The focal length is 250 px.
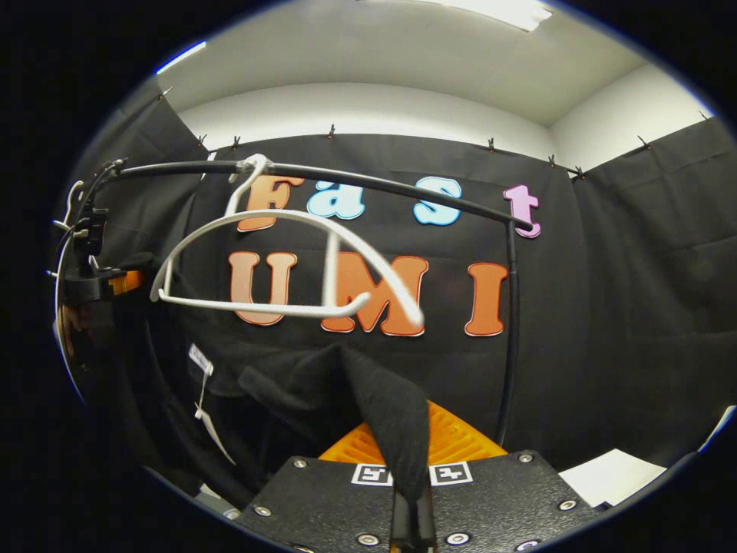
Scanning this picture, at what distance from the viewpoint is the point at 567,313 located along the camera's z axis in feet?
2.552

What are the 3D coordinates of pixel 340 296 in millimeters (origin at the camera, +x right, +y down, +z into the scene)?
(-103, 80, 883)

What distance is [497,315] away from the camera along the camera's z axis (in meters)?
0.802

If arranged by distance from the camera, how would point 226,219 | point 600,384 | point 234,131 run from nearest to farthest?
point 226,219 < point 600,384 < point 234,131

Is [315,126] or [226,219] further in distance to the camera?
[315,126]

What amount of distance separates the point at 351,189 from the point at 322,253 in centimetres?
33.4

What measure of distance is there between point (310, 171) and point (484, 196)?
90.9cm

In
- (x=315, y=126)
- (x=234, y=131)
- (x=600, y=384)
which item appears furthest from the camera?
(x=315, y=126)

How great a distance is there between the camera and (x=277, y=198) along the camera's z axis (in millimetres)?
980

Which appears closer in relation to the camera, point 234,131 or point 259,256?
point 259,256

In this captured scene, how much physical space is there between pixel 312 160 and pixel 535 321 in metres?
1.276

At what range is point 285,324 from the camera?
867 millimetres

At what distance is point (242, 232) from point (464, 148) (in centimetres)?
115.6

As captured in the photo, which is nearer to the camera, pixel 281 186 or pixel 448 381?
pixel 448 381

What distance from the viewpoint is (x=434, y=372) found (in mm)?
769

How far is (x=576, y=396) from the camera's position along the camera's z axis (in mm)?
678

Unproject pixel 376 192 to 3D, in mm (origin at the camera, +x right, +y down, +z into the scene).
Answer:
(25, -399, 971)

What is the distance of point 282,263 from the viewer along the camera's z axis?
0.936 metres

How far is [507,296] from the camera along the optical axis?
814 mm

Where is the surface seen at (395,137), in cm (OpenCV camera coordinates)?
(10.9, -80.6, 105.5)

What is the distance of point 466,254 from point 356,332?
0.525 metres

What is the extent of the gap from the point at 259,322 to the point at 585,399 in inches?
57.68

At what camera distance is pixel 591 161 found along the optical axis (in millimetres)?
1250
